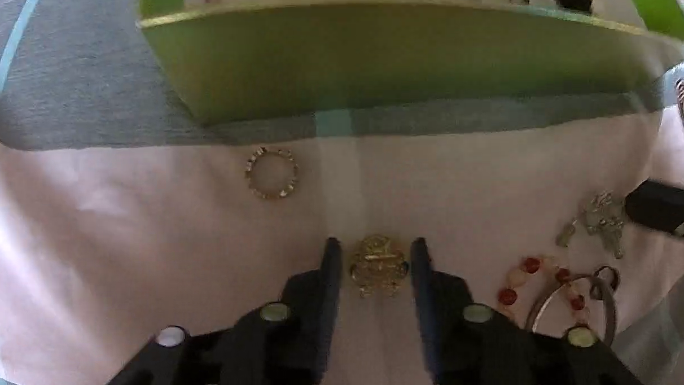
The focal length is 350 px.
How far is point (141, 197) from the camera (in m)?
0.119
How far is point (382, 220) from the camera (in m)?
0.139
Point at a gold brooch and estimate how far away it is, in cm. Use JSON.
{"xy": [378, 265], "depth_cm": 13.0}
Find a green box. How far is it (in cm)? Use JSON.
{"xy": [402, 66], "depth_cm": 11.9}
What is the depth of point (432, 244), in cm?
14.1
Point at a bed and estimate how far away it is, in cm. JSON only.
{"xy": [120, 253], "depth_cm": 11.0}
